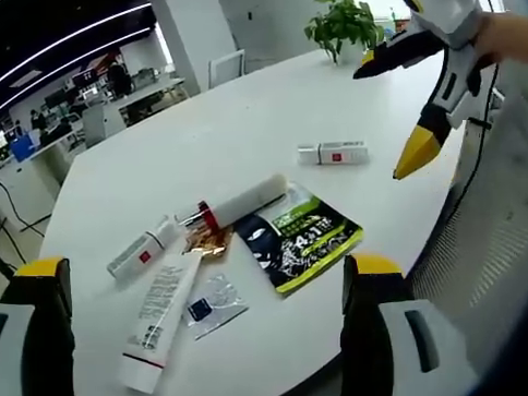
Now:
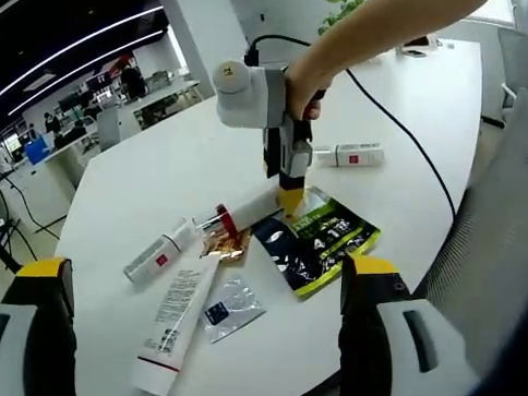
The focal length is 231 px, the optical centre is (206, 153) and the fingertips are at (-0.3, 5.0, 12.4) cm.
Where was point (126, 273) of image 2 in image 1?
[109, 270]
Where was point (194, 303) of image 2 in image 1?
[177, 300]
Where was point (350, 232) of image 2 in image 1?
[332, 230]
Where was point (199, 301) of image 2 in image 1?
[181, 298]
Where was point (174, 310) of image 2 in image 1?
[157, 306]
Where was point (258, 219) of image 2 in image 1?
[240, 216]
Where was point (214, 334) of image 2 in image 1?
[197, 330]
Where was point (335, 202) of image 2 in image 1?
[317, 199]
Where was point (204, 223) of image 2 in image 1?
[186, 219]
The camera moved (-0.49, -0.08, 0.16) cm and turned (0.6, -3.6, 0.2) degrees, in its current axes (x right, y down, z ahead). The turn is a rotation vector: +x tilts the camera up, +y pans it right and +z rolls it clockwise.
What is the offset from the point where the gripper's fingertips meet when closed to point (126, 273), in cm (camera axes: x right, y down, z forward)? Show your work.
Same point in image 1: (109, 270)
Lens distortion: too large to triangulate
Depth by eye ≈ 26.6 cm
Right of the camera ≈ -10.8 cm
Down from the camera ≈ 16.1 cm
From the fingertips = (right, down, depth) - fingertips = (-10.8, 16.1, 26.6) - (-0.3, 5.0, 12.4) = (-10.5, 11.1, 14.2) cm
Between the fingers? no
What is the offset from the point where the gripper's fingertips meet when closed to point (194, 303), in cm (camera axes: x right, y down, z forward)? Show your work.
Same point in image 1: (177, 300)
Lens distortion: too large to triangulate
Depth by eye ≈ 20.3 cm
Right of the camera ≈ -1.2 cm
Down from the camera ≈ 15.7 cm
From the fingertips = (right, down, depth) - fingertips = (-1.2, 15.7, 20.3) - (-0.3, 5.0, 12.4) = (-0.9, 10.7, 7.9) cm
Between the fingers? no
